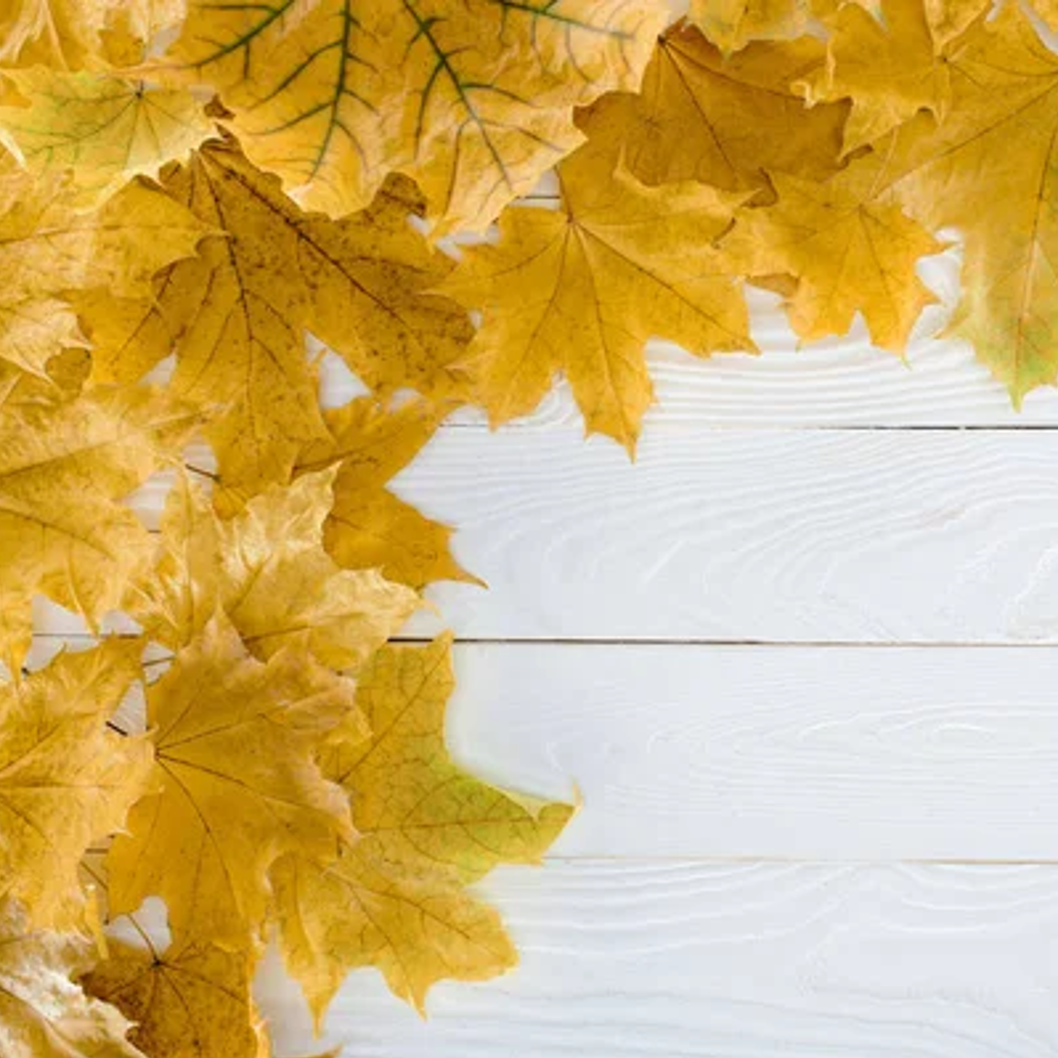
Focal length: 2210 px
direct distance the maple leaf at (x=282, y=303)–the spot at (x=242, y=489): 8 centimeters
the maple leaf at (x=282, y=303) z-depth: 96 centimeters
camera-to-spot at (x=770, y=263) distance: 95 centimeters
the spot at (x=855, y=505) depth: 100 centimeters
